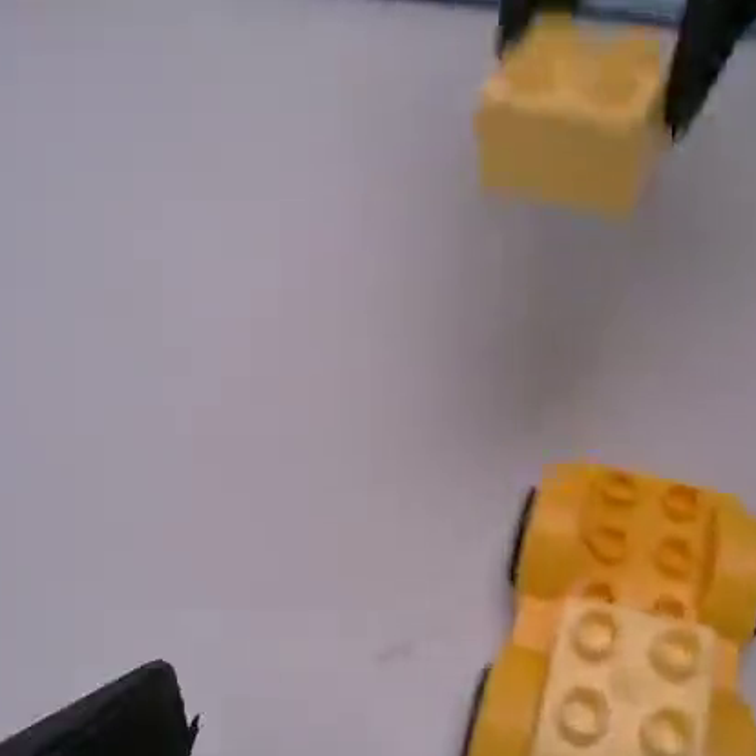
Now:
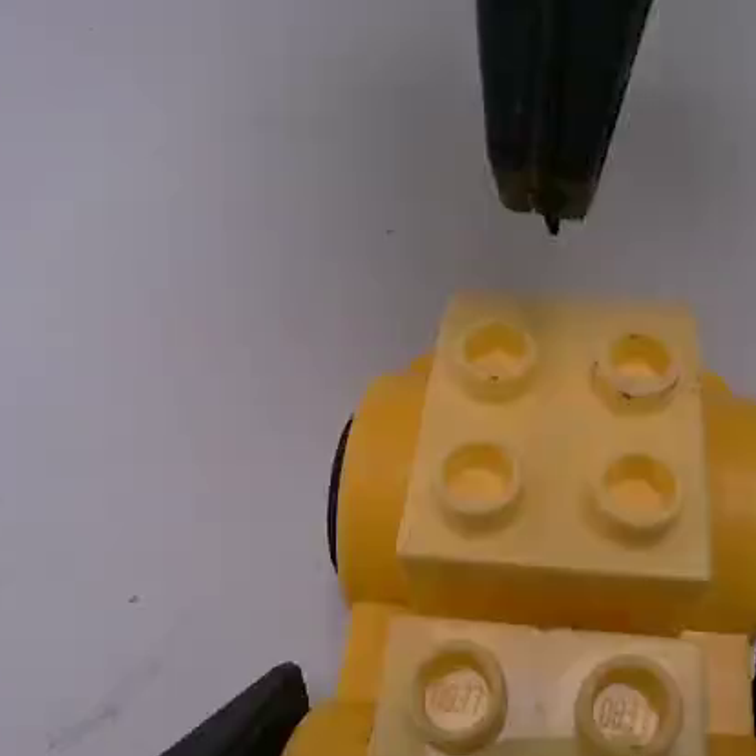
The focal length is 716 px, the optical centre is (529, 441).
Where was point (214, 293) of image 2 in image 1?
[454, 414]
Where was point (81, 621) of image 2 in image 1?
[388, 606]
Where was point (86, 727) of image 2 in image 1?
[396, 666]
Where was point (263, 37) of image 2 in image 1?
[476, 241]
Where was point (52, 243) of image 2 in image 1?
[352, 374]
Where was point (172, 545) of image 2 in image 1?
[438, 567]
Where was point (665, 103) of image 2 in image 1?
[748, 302]
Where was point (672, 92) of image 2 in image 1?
[753, 294]
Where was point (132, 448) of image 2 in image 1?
[411, 507]
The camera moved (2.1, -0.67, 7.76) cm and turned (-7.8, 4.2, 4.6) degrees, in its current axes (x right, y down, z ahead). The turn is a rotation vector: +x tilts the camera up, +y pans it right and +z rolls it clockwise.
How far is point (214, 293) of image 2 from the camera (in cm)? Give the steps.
In image 1: (454, 414)
Lens distortion: small
Without the rotation = (454, 414) rotated by (7.8, -4.2, -4.6) degrees = (393, 323)
Shift in x = 393 - 214 = 179 px
Pixels from centre = 393 - 529 = -136 px
Depth = (focal length * move right - pixels from centre * move ahead) / shift = (716 * 2.1 - (-136) * 7.76) / 179 = (1503.6 - (-1055.36)) / 179 = 2558.96 / 179 = 14.3 cm
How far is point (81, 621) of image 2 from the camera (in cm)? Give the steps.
In image 1: (388, 606)
Lens distortion: small
Without the rotation = (388, 606) rotated by (7.8, -4.2, -4.6) degrees = (346, 520)
Shift in x = 346 - 81 = 265 px
Pixels from centre = 346 - 529 = -183 px
Depth = (focal length * move right - pixels from centre * move ahead) / shift = (716 * 2.1 - (-183) * 7.76) / 265 = (1503.6 - (-1420.08)) / 265 = 2923.68 / 265 = 11.0 cm
